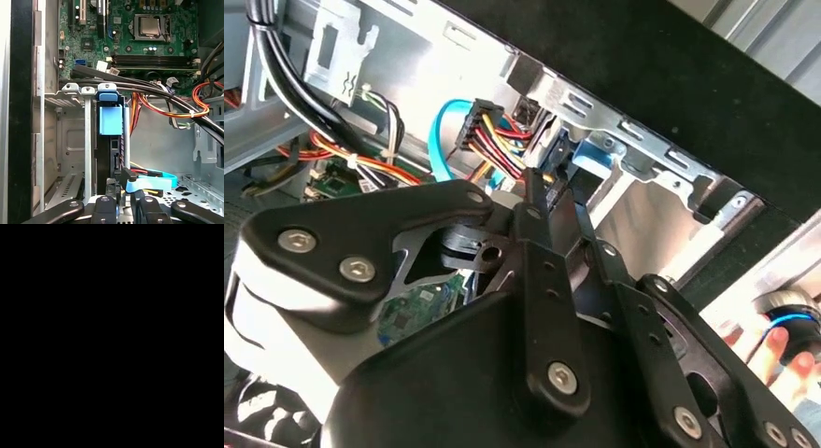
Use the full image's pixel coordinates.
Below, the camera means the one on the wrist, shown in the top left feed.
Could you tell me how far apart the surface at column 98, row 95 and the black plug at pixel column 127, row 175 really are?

About 7.7 centimeters, straight-line.

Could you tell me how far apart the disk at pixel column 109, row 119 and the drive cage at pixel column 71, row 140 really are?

About 16.9 centimeters, straight-line.

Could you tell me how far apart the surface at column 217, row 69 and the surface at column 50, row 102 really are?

About 29.7 centimeters, straight-line.

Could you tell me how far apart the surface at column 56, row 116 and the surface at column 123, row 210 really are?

About 19.8 centimeters, straight-line.

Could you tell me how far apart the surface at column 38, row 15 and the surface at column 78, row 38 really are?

About 16.0 centimeters, straight-line.

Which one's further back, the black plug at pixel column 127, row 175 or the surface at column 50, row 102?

I'd go with the surface at column 50, row 102.

